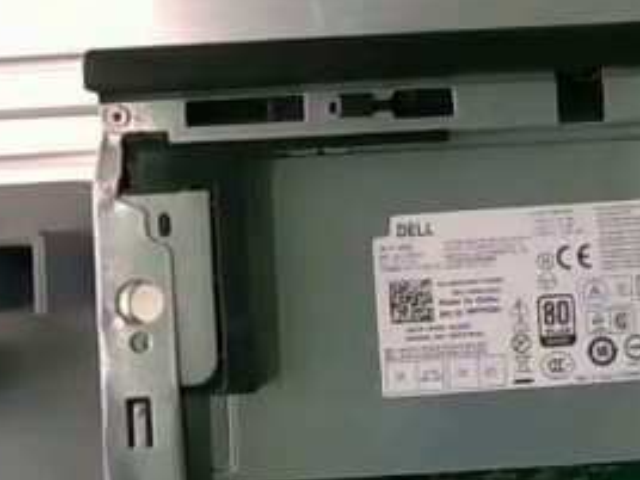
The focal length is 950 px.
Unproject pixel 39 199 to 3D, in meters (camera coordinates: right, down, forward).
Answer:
(-0.110, -0.016, 0.385)

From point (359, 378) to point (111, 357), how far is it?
56mm

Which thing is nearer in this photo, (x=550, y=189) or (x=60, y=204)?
(x=550, y=189)

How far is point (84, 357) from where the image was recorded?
0.384 metres

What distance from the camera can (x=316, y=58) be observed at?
0.210 m

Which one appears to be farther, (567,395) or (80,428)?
(80,428)

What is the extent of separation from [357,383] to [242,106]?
69 millimetres

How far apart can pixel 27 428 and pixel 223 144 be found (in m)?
0.215

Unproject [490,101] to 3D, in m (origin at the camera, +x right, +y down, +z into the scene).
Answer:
(0.038, -0.031, 0.209)

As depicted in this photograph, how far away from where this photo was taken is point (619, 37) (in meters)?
0.203

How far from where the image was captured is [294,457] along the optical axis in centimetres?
22.4

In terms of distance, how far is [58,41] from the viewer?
387mm

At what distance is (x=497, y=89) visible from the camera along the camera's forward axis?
0.684 ft

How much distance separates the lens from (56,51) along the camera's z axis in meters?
0.388

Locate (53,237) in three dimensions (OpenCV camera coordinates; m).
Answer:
(-0.095, -0.001, 0.351)

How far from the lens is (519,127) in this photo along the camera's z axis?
0.210 metres

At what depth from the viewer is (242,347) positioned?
0.216 m

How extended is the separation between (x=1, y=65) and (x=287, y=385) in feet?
0.753

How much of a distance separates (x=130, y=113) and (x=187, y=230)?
30 millimetres

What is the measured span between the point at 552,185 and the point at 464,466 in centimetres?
6.9

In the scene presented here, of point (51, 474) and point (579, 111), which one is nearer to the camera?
point (579, 111)
